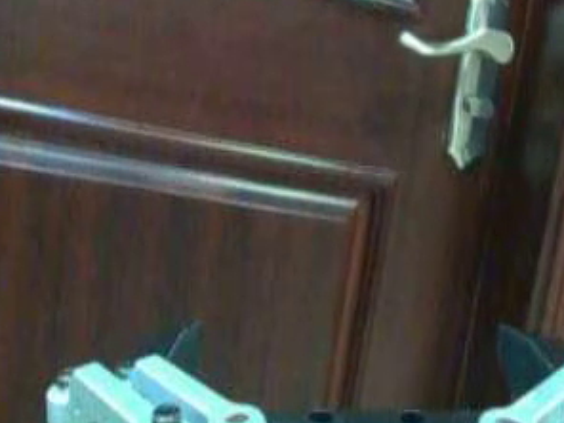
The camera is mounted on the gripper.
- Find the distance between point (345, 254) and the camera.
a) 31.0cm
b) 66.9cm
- b
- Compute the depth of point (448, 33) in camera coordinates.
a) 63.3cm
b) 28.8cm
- a
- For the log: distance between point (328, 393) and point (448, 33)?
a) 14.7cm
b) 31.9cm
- b
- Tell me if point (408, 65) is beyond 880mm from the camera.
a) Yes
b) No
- b
